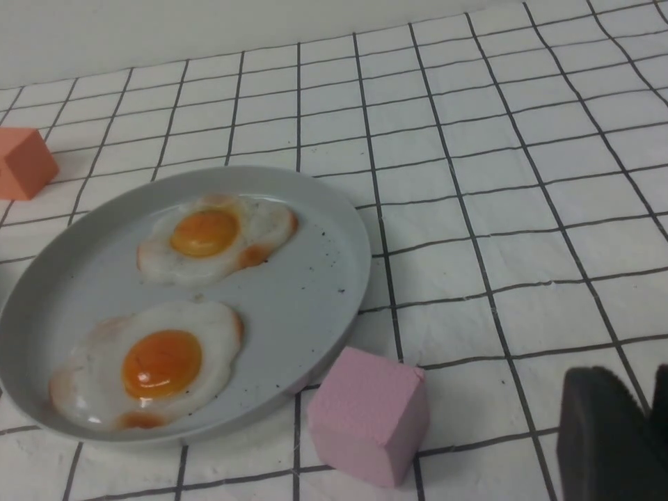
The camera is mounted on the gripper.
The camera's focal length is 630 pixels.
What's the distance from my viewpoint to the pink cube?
226 mm
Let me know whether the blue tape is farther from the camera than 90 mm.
No blue tape in this image
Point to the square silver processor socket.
Square silver processor socket not visible
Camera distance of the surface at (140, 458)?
273 mm
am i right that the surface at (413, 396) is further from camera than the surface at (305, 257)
No
